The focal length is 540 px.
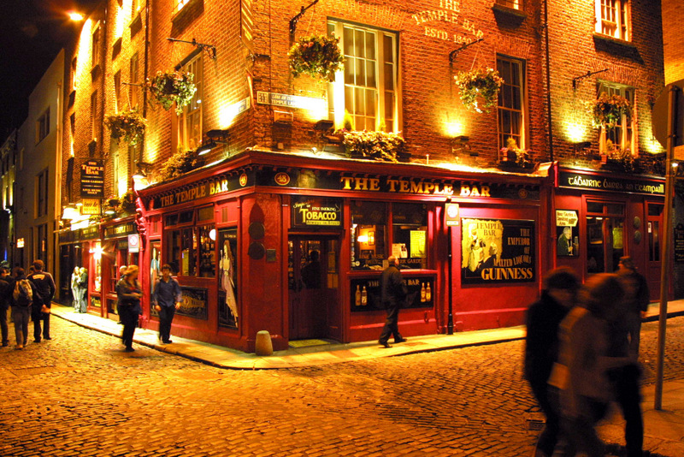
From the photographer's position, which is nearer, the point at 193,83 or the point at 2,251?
the point at 193,83

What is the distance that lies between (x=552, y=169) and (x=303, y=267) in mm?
7667

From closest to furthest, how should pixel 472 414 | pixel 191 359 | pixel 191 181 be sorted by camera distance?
1. pixel 472 414
2. pixel 191 359
3. pixel 191 181

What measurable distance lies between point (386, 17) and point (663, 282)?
372 inches

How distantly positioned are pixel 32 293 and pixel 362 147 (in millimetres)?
8588

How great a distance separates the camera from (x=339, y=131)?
1238 centimetres

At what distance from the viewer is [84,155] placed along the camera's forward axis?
2408 centimetres

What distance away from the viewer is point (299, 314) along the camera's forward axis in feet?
41.3

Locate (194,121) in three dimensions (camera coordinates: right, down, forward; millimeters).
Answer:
(-3984, -2875, 14578)

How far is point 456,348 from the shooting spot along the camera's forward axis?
1166 cm

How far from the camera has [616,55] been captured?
1731cm

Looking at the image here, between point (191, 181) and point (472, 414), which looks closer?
point (472, 414)

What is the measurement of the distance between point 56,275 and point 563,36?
2521 centimetres

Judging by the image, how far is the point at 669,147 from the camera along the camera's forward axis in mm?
6152

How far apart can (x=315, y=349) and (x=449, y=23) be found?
9070mm

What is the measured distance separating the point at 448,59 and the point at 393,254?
5367mm

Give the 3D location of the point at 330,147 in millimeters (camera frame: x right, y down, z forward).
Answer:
(-261, -1829, 12219)

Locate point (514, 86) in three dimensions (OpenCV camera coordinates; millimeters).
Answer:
(4908, -4031, 15375)

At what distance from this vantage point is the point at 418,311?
43.2 feet

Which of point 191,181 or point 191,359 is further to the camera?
point 191,181

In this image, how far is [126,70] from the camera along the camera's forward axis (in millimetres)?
19062

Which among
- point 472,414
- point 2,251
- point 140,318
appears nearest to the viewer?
point 472,414

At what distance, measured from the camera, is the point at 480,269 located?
14.1 m
